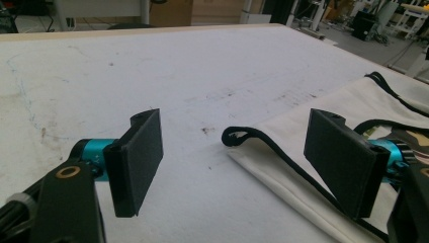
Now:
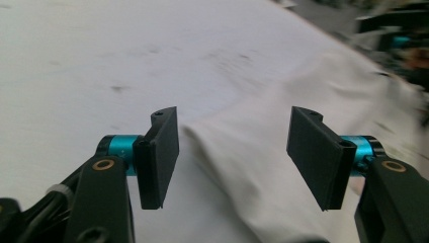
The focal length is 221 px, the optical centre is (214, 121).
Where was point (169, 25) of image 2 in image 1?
[237, 71]
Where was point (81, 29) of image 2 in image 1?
[167, 79]
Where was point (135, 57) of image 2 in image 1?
[214, 100]
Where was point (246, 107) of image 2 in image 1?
hidden
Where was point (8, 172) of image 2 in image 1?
hidden
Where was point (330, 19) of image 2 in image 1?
[379, 54]
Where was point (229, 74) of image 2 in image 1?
[301, 114]
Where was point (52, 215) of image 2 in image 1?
on the gripper
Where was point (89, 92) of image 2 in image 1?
[181, 133]
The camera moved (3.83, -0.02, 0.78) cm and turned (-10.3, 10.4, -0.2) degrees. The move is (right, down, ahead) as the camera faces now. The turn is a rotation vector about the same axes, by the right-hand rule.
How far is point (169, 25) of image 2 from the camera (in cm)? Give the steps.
In image 1: (237, 71)
Lens distortion: small
With the camera's turn undone = (237, 71) rotated by (10.3, -10.4, 0.2) degrees = (197, 27)
Disparity in x = 197 − 169 = 28 px
Pixels from centre = 197 − 214 = -17 px
Depth = (focal length × move right − pixels from centre × move ahead) ÷ disparity = (221 × 3.83 − (-17) × 0.78) ÷ 28 = (846.43 − (-13.26)) ÷ 28 = 859.69 ÷ 28 = 30.7 cm
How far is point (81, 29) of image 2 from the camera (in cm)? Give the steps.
In image 1: (167, 79)
Lens distortion: small
With the camera's turn undone = (167, 79) rotated by (10.3, -10.4, 0.2) degrees = (119, 32)
Disparity in x = 119 − 81 = 38 px
Pixels from centre = 119 − 214 = -95 px
Depth = (focal length × move right − pixels from centre × move ahead) ÷ disparity = (221 × 3.83 − (-95) × 0.78) ÷ 38 = (846.43 − (-74.1)) ÷ 38 = 920.53 ÷ 38 = 24.2 cm
